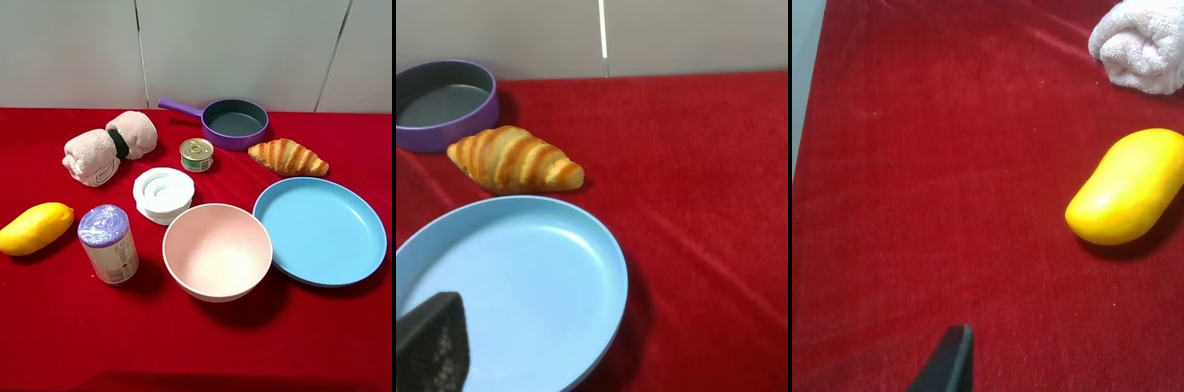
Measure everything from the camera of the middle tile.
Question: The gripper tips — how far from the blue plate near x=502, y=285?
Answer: Around 13.1 in.

